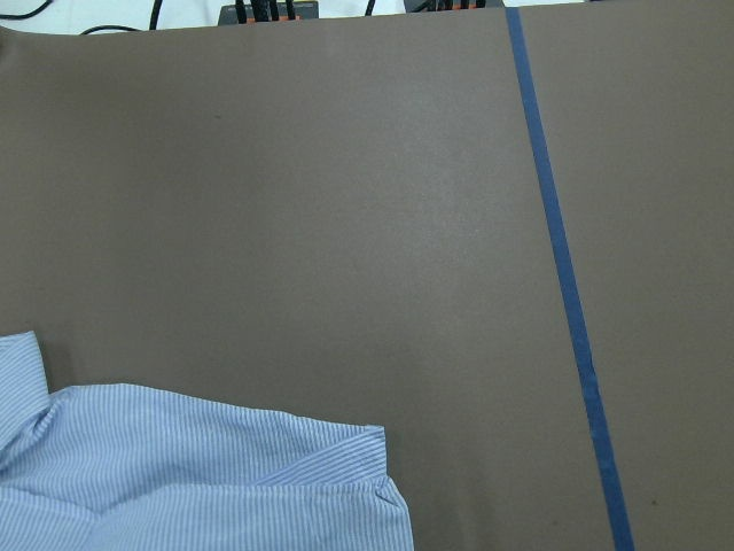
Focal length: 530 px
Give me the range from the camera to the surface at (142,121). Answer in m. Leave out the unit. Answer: 0.361
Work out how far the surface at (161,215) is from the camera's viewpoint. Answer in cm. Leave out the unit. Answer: 33.7
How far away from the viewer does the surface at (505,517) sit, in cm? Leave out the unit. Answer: 27.9
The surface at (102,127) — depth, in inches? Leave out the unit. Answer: 14.1
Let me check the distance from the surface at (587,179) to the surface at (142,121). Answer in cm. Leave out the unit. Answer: 30.0
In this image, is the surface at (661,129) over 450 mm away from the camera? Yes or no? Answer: No.
